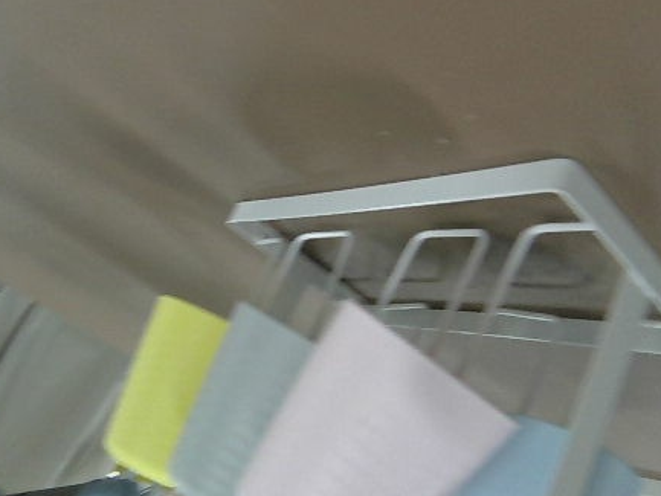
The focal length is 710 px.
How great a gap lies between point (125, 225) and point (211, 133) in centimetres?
24.9

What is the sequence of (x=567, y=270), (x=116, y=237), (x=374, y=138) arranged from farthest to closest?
(x=116, y=237), (x=567, y=270), (x=374, y=138)

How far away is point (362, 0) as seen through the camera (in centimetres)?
23.0

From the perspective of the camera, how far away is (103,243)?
67.0cm

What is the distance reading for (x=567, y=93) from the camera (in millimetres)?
229

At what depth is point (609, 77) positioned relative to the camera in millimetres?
215

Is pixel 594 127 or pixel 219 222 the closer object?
pixel 594 127

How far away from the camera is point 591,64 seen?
21.4 cm

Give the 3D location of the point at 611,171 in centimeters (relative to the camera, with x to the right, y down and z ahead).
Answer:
(9.7, -2.6, 25.4)

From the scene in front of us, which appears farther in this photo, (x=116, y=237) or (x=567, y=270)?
(x=116, y=237)

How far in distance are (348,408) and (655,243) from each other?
13.3 centimetres

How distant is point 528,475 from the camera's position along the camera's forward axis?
0.279m

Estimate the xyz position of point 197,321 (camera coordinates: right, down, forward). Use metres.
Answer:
(-0.069, 0.038, 0.363)

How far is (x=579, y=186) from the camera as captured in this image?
0.258 metres

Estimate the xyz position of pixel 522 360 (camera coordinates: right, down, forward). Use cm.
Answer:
(12.0, 7.1, 45.3)

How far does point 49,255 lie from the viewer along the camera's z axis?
0.849 meters

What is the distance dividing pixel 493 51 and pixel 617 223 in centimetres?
8.8

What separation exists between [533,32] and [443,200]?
10.1cm

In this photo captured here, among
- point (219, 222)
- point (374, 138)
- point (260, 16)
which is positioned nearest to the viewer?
point (260, 16)

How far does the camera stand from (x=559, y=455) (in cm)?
25.7

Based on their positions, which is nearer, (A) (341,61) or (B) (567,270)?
(A) (341,61)

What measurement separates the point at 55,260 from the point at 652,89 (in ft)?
2.563

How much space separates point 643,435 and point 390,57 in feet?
1.164
